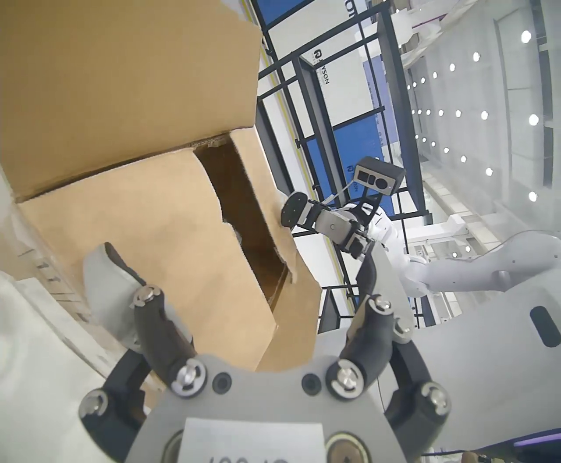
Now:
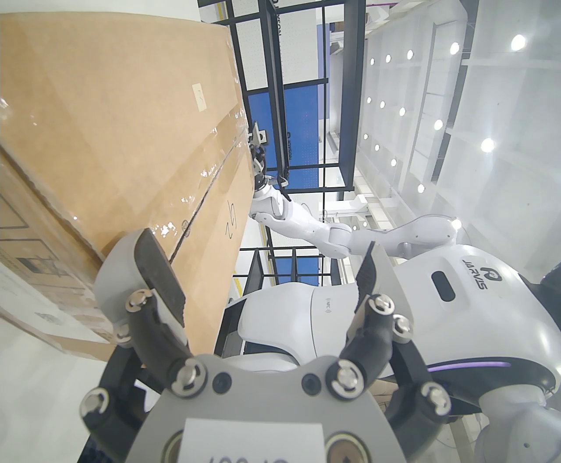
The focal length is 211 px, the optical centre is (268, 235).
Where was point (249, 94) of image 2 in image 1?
[306, 140]
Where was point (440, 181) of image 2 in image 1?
[555, 184]
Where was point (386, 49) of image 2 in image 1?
[447, 59]
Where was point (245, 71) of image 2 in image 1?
[300, 122]
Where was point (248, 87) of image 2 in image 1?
[305, 135]
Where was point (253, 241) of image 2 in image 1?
[328, 279]
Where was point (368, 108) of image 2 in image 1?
[441, 120]
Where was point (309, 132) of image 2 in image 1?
hidden
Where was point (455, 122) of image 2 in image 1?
[553, 113]
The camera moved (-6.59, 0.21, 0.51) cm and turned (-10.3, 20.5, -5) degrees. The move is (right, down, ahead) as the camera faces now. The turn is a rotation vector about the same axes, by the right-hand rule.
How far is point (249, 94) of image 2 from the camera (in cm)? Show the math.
Same point in image 1: (306, 140)
Lens distortion: small
With the camera's turn undone = (306, 140) rotated by (10.3, -20.5, 5) degrees = (240, 91)
Disparity in x = 240 - 249 = -9 px, too small to triangulate
Estimated depth: about 263.9 cm
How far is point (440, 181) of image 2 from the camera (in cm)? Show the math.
Same point in image 1: (555, 184)
Lens distortion: too large to triangulate
Estimated depth: about 419.5 cm
